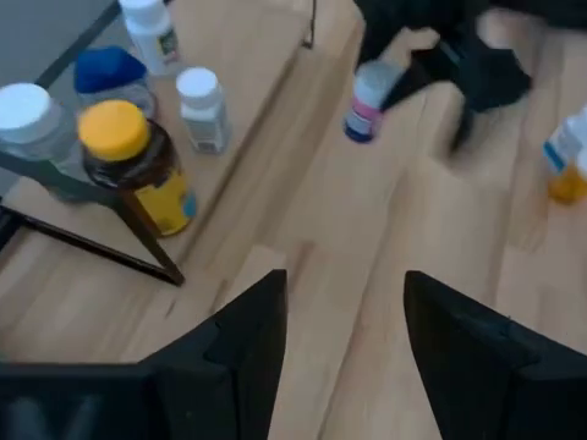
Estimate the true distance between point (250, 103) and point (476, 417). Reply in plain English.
46.3 cm
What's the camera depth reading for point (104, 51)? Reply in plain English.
Point (104, 51) sits about 39.3 cm away.
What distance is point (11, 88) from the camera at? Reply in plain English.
The depth is 33.9 cm.
